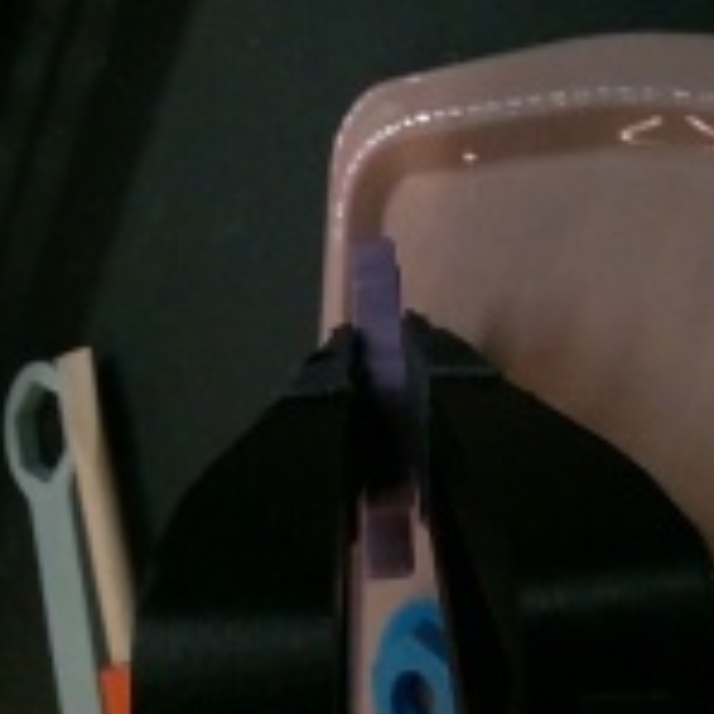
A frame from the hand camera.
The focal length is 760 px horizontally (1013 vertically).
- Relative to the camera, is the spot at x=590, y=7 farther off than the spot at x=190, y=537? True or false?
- true
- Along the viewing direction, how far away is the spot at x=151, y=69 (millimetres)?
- 248 millimeters
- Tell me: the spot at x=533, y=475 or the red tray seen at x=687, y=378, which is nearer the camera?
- the spot at x=533, y=475
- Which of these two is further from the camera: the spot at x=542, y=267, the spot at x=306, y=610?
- the spot at x=542, y=267
